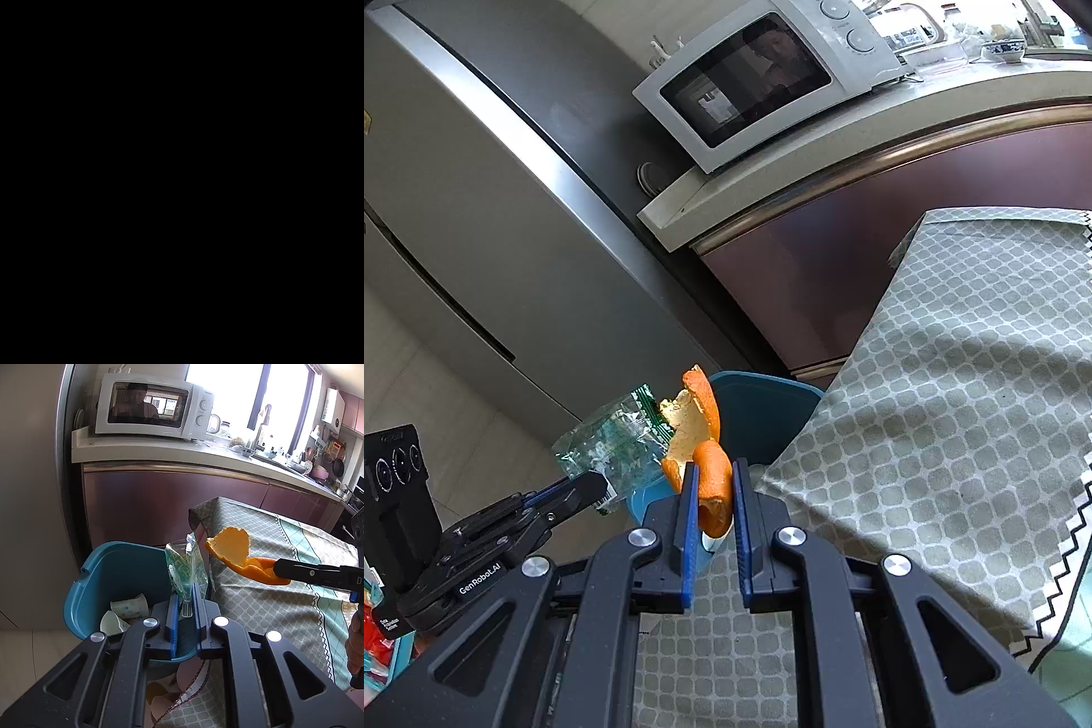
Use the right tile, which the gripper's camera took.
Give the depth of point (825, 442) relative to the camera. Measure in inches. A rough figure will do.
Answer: about 7 inches
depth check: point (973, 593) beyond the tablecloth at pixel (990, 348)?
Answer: no
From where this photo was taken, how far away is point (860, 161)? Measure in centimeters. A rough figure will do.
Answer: about 36 centimeters
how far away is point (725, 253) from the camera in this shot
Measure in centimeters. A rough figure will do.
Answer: about 52 centimeters
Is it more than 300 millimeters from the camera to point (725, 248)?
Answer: yes
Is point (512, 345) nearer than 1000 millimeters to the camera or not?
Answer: yes
